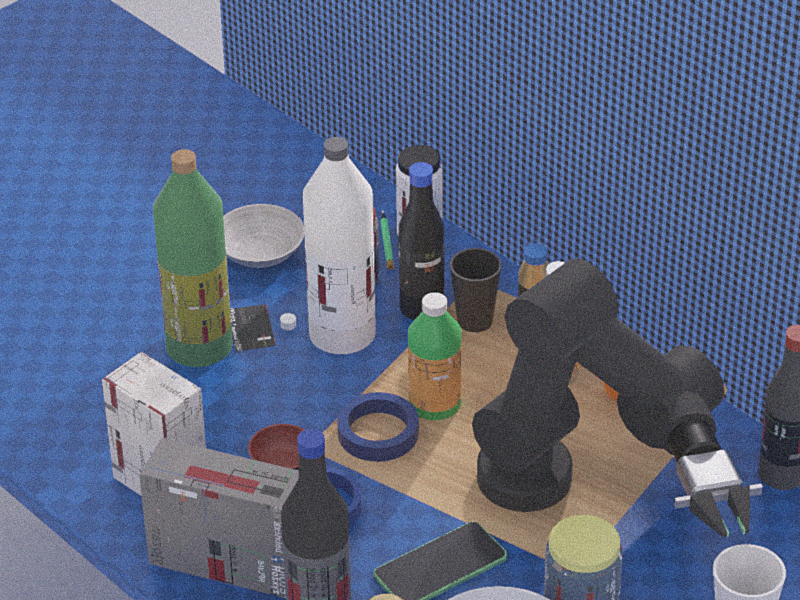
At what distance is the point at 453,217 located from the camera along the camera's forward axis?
408.8cm

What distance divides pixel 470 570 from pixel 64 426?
0.575 metres

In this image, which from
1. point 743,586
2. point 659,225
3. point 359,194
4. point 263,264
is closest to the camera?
point 743,586

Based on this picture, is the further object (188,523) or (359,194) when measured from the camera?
(359,194)

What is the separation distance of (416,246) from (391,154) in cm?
85.5

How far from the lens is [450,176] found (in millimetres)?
4040

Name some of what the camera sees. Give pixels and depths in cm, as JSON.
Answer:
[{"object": "bottle", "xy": [420, 244], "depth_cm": 329.8}, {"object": "bowl", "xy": [262, 235], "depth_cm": 351.8}]

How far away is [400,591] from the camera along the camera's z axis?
3.002 meters

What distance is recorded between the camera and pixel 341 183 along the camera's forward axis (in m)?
3.176

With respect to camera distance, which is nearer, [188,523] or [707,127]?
[188,523]

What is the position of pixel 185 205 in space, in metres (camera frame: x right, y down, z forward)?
(-0.267, -0.117, 3.162)

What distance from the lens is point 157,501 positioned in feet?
9.755

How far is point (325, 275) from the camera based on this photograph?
3253 mm

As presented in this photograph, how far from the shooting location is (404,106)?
13.276 feet

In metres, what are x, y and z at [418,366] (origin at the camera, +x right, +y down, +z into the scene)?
(0.023, 0.083, 3.186)

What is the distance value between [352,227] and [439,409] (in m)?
0.256

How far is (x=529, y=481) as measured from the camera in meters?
3.101

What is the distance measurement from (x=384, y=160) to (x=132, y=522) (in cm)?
120.8
